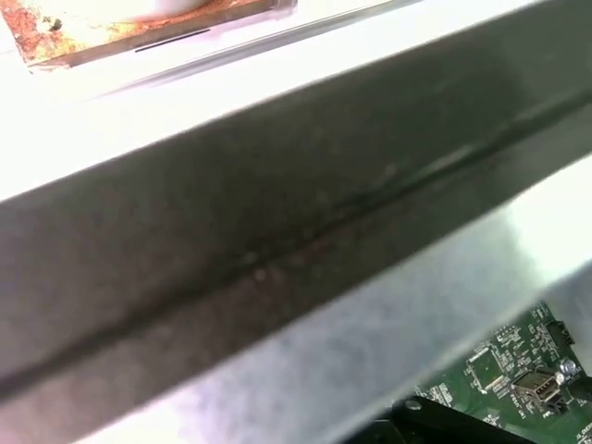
camera depth of the motherboard at column 518, row 383	18.0 cm.
pixel column 489, row 343 depth	18.3 cm.
camera-to-pixel column 581, row 306 distance	21.4 cm.
pixel column 141, row 94 depth	19.5 cm.
depth to pixel column 144, row 128	19.1 cm.
pixel column 546, row 363 distance from viewpoint	18.8 cm.
pixel column 154, row 24 depth (from camera)	19.5 cm.
